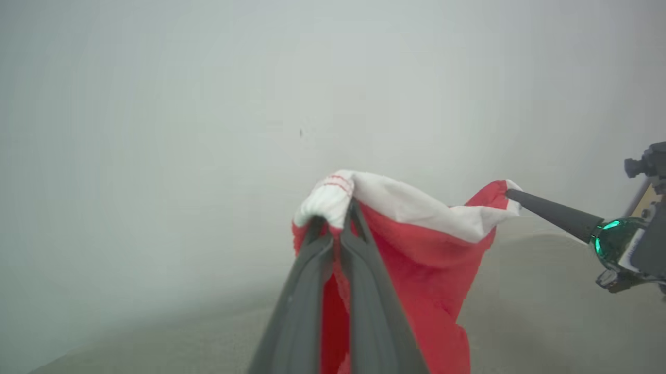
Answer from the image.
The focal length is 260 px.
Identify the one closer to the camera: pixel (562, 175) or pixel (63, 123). Pixel (63, 123).
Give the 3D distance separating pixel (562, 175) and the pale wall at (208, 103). 0.964 m.
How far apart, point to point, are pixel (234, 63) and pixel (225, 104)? 0.059 m.
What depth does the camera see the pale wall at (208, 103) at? 0.364 m.
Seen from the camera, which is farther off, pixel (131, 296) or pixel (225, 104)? Pixel (131, 296).
